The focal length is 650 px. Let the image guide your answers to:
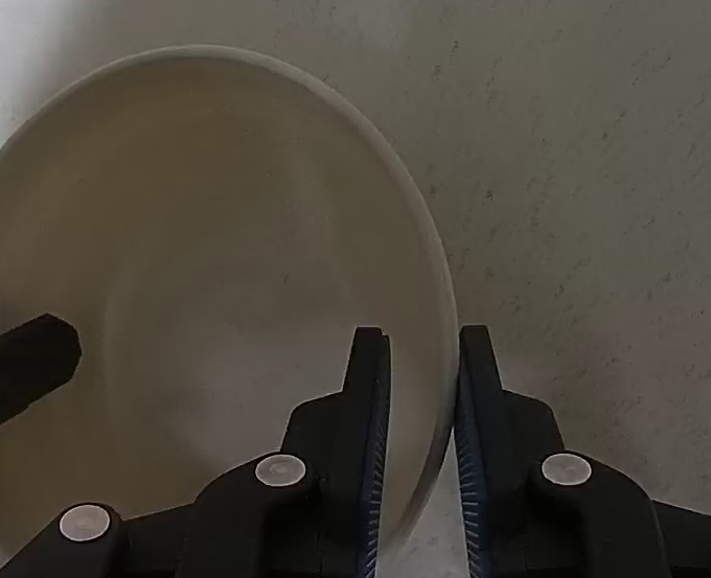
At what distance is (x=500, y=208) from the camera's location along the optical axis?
147mm

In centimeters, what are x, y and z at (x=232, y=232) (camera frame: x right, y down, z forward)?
(-3.0, -1.3, 15.6)

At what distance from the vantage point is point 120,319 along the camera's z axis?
162mm

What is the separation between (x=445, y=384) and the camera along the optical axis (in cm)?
9.9

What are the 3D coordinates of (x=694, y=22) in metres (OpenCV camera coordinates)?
(0.087, -0.066, 0.139)

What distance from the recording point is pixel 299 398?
5.94 inches

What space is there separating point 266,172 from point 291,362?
0.146ft

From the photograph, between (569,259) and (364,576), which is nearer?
(364,576)

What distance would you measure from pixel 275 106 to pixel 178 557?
9.0cm

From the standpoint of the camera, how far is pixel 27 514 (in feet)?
0.41

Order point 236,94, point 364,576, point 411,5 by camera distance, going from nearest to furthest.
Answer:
point 364,576
point 236,94
point 411,5

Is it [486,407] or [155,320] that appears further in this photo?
[155,320]

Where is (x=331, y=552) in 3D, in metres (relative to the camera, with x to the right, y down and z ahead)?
(-0.003, 0.031, 0.072)

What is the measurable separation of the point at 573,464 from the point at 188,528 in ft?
0.15

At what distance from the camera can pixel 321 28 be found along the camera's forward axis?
16.7 centimetres

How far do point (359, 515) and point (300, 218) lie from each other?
0.287ft

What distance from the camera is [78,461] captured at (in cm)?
14.8

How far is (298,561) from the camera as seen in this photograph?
0.07 metres

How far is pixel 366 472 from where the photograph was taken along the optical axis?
0.263 feet

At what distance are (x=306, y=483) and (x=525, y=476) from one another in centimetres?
2.6

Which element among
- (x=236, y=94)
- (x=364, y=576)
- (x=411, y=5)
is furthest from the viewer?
(x=411, y=5)

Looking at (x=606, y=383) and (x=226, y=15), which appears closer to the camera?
(x=606, y=383)

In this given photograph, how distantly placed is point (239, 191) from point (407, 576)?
0.325 feet
